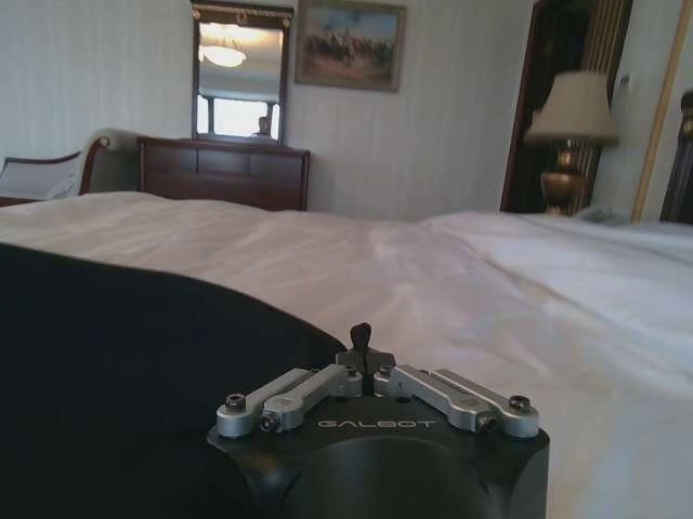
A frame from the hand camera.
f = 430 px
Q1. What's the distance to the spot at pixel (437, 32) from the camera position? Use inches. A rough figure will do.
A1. 127 inches

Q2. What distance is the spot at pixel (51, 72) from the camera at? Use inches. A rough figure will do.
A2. 125 inches

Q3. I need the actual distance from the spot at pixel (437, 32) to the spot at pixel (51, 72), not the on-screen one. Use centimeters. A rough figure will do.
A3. 295 centimeters

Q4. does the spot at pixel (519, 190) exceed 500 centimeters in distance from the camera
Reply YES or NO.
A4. NO

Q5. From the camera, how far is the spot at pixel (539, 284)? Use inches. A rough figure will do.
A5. 28 inches

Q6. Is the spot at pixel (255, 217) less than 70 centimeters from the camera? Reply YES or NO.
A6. NO

